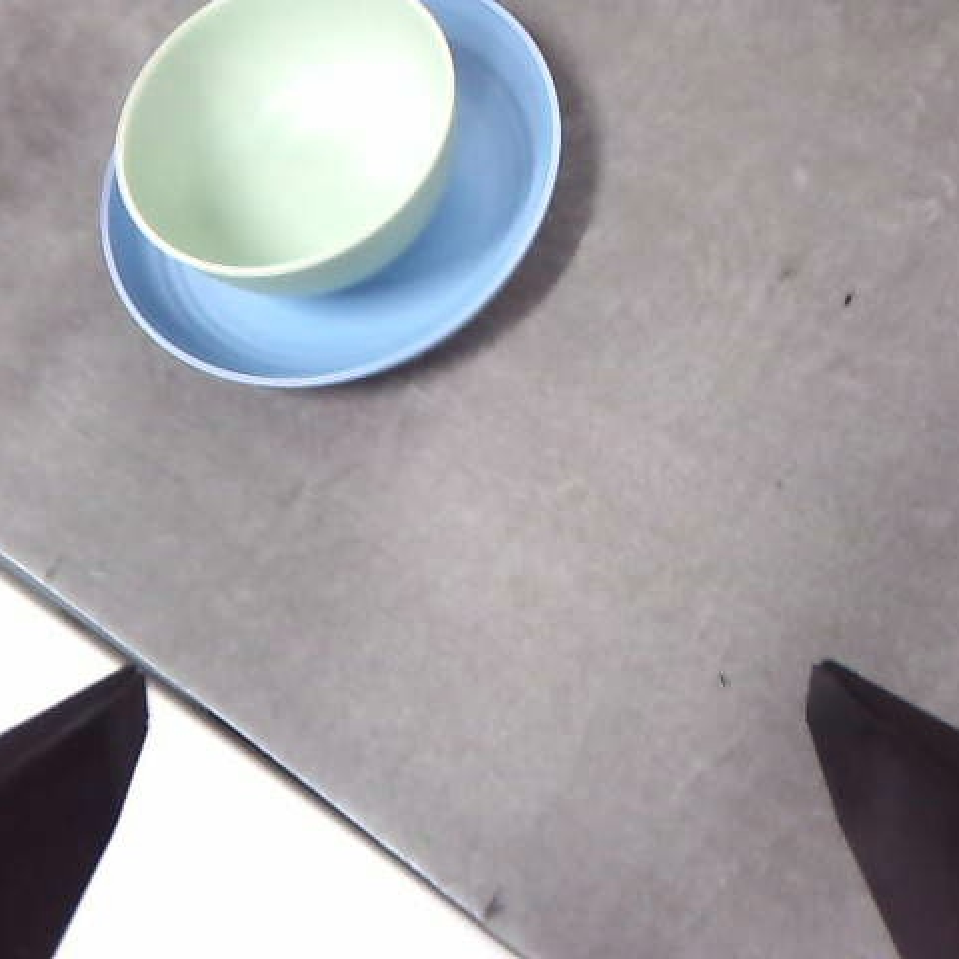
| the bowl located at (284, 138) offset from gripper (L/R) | Left by 86 mm |
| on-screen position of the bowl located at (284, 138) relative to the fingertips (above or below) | Above |
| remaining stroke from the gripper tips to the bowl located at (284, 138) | 324 mm |
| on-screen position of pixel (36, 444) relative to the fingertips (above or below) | Above |
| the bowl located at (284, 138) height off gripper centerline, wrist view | Up by 67 mm |
